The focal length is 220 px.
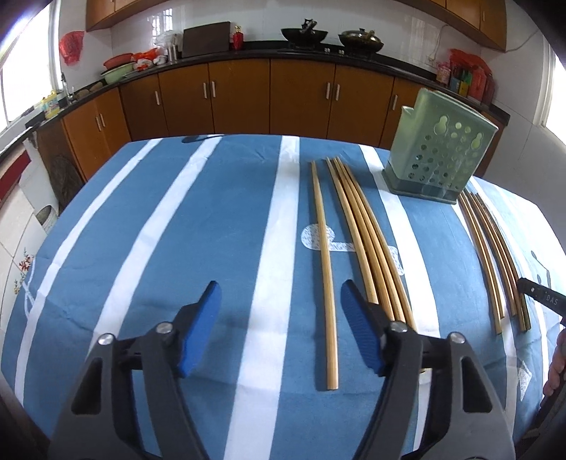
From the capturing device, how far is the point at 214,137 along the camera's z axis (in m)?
0.34

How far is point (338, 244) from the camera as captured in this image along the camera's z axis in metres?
0.20

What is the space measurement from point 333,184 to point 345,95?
3.907 ft

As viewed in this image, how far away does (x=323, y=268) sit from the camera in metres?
0.18

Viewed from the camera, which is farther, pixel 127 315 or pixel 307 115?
pixel 307 115

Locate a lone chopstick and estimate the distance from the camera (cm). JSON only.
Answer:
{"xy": [324, 262], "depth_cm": 18.0}

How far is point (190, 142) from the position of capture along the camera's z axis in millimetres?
334

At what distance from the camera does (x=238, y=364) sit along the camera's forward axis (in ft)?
0.41

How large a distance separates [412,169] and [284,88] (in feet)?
3.91

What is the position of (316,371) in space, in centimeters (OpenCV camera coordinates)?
(2.3, 9.5, 12.3)

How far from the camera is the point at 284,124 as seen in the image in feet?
4.27

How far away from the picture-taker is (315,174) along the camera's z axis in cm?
27.1

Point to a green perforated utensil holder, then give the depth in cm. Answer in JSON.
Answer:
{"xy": [440, 149], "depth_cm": 19.8}

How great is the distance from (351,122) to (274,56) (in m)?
0.65

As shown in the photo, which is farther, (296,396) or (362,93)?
(362,93)

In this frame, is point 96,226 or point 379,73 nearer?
point 96,226

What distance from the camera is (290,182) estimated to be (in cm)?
25.9

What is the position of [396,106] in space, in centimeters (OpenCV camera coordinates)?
(73.9, -80.7, 110.3)

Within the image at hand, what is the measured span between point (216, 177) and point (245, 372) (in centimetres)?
22.3
